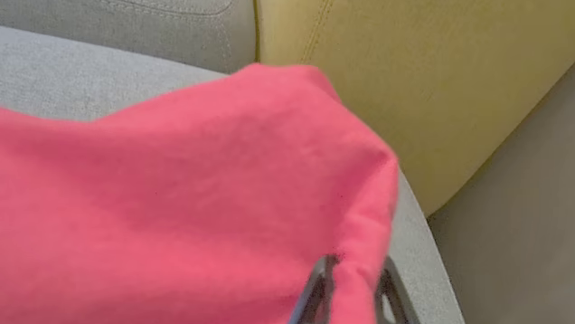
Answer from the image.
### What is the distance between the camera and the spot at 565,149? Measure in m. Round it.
~0.47 m

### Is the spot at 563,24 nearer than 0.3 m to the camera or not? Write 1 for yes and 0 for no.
0

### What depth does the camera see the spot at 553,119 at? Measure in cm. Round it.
~49 cm

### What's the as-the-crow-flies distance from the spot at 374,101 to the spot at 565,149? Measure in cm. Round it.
~23 cm

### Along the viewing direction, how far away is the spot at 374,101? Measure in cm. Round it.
~45 cm

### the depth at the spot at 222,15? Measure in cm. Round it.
~50 cm

